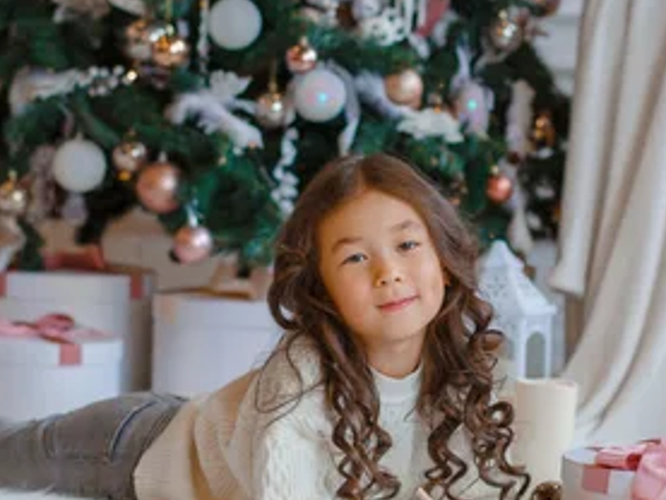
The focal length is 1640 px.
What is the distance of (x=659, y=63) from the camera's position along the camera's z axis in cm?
283

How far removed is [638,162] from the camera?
2828 millimetres

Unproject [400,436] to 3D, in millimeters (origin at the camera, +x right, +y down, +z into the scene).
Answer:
(72, 200, 1760)

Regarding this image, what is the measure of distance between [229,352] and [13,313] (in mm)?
416

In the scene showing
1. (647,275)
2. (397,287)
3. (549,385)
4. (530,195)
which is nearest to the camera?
(397,287)

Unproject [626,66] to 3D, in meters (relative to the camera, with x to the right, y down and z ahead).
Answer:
(0.51, -0.32, 2.85)

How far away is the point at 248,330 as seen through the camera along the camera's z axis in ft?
9.61

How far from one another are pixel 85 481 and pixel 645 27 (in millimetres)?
1344

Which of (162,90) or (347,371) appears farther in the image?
(162,90)

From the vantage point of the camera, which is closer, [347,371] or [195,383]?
[347,371]

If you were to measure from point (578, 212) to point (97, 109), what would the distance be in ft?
2.84

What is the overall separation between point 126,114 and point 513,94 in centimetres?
87

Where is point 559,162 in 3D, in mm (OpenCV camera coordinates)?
(440, -171, 3199)

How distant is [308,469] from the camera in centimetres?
168

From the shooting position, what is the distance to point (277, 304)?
1739 millimetres

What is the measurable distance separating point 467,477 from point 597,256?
1.14m

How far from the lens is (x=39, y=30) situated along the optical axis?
2895 mm

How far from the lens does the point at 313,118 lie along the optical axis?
283 cm

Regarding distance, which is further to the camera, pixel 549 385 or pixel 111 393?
pixel 111 393

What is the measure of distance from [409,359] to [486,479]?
15 cm

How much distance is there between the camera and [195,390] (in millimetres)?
2938

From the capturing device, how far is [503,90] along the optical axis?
320 cm

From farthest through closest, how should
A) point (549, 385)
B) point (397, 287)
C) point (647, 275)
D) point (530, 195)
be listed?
point (530, 195)
point (647, 275)
point (549, 385)
point (397, 287)
